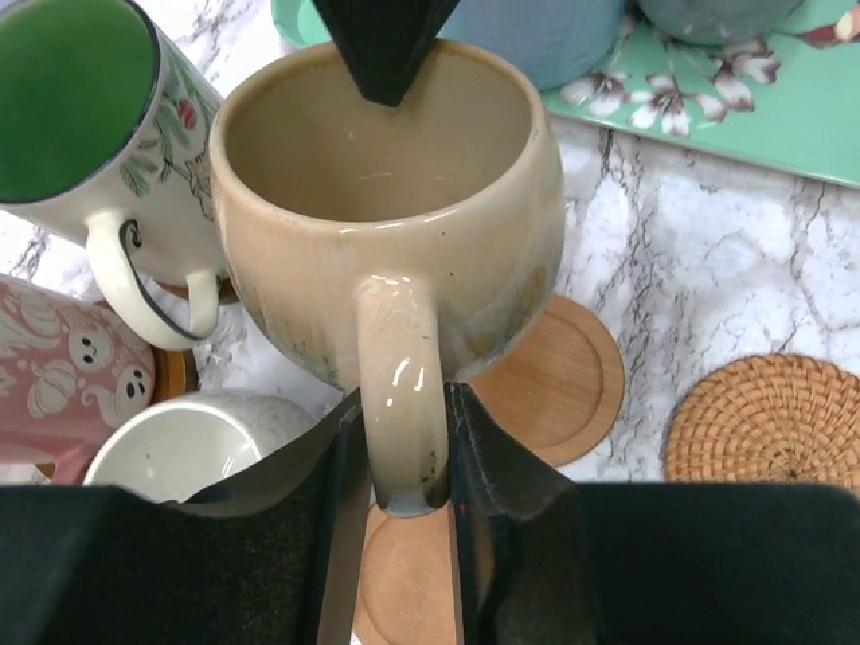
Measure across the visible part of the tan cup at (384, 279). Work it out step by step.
True span: about 8.7 cm
Edges: (235, 286), (557, 271)
Span in pixels = sqrt((557 - 235)^2 + (286 - 271)^2) = 322 px
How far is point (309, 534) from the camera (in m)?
0.072
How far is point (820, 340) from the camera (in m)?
0.253
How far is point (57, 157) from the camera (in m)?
0.260
